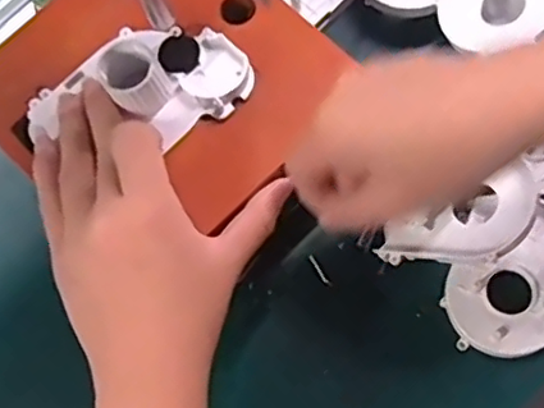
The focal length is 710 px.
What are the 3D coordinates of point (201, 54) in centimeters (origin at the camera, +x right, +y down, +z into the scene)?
(-3.3, -7.2, 35.7)

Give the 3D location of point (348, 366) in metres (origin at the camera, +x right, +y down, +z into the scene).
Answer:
(0.042, 0.087, 0.372)

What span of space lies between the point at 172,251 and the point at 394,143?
10.4 centimetres

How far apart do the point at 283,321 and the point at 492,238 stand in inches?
4.65

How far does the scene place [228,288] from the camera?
319 millimetres

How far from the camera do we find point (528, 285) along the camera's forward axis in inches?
14.30

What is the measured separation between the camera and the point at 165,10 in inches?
12.59

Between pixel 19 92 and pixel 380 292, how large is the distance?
20.8cm

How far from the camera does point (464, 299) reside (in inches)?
14.36

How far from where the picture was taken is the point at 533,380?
1.167ft

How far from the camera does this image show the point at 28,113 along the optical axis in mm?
360

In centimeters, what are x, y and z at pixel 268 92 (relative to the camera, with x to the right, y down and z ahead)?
(-0.1, -5.2, 34.8)

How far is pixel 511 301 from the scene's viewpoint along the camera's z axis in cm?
36.1

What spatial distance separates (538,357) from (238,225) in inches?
6.75

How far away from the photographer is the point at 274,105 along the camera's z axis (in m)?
0.344

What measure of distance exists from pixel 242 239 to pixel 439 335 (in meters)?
0.124

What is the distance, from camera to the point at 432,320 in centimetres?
37.2
